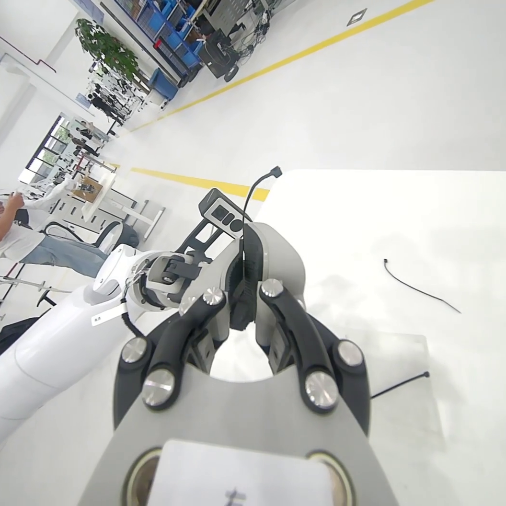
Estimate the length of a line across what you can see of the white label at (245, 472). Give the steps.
True span ≈ 3.7 cm
Edge pixels: (156, 472), (328, 472)
Span in the image = 328 - 156 = 172 px
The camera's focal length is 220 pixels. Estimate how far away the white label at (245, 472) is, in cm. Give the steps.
Depth = focal length × true span / span in the image = 220 × 3.7 / 172 = 4.7 cm
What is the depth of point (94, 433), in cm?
165.4
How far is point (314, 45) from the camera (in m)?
1.991
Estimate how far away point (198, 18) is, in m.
3.164
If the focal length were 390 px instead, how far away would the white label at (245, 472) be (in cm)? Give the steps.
Depth = focal length × true span / span in the image = 390 × 3.7 / 172 = 8.4 cm
